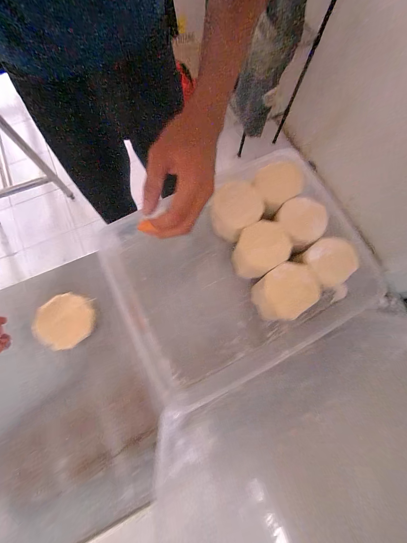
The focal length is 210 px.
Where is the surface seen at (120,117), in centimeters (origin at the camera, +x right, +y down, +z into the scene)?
(-20.5, -38.2, 52.3)

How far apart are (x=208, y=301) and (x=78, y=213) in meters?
1.234

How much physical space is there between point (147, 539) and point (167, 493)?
15.1 centimetres

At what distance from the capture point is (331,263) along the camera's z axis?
31.2cm

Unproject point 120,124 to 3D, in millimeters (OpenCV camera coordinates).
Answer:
(-209, -373, 535)

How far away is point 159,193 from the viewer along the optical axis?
0.237 metres

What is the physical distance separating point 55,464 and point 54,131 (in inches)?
25.82

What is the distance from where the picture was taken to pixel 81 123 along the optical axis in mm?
511

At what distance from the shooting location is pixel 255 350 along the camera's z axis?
34.4 centimetres

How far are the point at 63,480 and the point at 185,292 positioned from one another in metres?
0.322

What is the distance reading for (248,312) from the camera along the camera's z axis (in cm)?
36.4

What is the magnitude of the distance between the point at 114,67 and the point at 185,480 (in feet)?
2.326

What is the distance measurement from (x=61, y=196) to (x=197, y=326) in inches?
51.42

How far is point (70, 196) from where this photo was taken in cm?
123.5

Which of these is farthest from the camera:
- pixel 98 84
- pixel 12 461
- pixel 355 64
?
pixel 98 84

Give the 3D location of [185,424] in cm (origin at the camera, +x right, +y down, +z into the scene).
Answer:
(-2.3, 19.5, 26.9)

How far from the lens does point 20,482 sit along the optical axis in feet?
0.997

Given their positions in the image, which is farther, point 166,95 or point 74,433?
point 166,95

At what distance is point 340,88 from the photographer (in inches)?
12.03

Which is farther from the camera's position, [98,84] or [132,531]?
[98,84]

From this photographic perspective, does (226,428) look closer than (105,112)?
Yes

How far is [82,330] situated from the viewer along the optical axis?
338 mm

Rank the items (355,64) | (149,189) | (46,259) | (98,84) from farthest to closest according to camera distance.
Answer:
(46,259) → (98,84) → (355,64) → (149,189)
